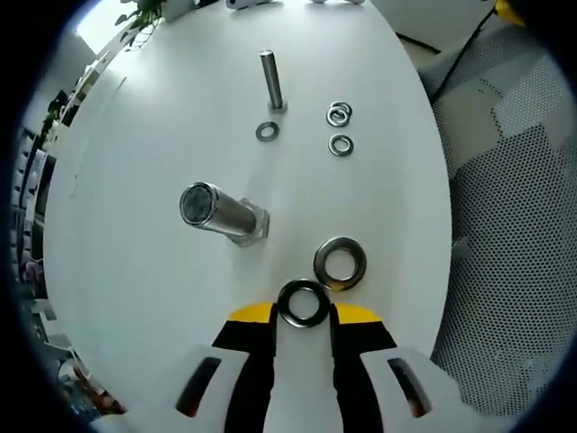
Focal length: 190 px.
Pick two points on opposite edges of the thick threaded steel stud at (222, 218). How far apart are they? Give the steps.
Physical size ≈ 1.7 cm
Endpoints: (217, 233), (231, 197)
Size in the image = √((231 − 217)² + (233 − 197)²) = 39 px
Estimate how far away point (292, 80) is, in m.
0.153
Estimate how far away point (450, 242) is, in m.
0.126
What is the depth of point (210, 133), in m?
0.147
